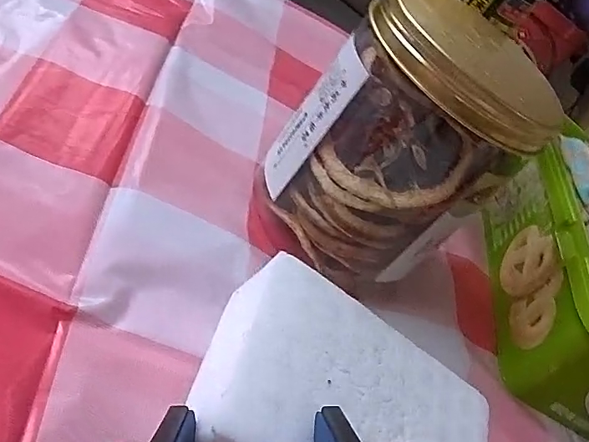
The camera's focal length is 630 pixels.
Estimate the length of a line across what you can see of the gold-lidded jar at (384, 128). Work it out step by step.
Physical size ~ 7.5 cm
Opposite edges: (328, 68), (466, 217)
Apparent size = sqrt((466 - 328)**2 + (217 - 68)**2) = 203 px
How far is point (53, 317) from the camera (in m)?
0.184
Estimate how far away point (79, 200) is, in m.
0.215
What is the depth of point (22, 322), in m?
0.178
